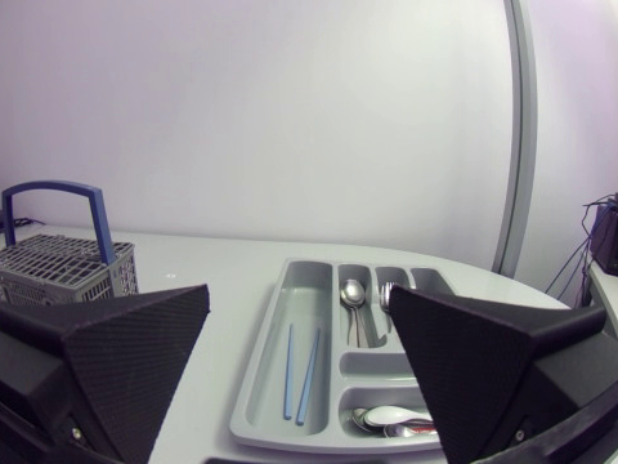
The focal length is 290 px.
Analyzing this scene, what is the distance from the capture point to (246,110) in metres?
0.723

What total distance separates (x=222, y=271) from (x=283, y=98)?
1.545 feet

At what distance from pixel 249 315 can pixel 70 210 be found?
81.0 centimetres

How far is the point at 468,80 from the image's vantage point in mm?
719

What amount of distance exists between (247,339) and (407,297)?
13.01 inches

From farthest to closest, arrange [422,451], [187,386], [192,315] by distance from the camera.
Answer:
[187,386] > [422,451] > [192,315]

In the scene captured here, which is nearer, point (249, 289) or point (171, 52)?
point (249, 289)

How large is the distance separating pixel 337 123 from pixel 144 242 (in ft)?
2.010

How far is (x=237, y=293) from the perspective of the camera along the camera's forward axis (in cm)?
50.1

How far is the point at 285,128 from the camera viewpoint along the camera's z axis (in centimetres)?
74.3

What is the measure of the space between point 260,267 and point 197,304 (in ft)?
1.749

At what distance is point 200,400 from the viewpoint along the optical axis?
257 millimetres

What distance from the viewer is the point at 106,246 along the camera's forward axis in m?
0.274

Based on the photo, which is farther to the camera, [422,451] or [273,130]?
[273,130]

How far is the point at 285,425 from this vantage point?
237 millimetres

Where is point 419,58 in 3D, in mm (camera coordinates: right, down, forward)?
(324, -498, 699)

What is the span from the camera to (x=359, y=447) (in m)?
0.187

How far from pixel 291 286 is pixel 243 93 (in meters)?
0.526

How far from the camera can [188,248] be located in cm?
69.5

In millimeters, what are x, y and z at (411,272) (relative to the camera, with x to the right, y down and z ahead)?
(177, 71, 483)

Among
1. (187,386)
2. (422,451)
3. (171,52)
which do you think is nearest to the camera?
(422,451)

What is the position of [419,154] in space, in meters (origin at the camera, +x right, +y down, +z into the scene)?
(0.317, -0.220, 0.778)
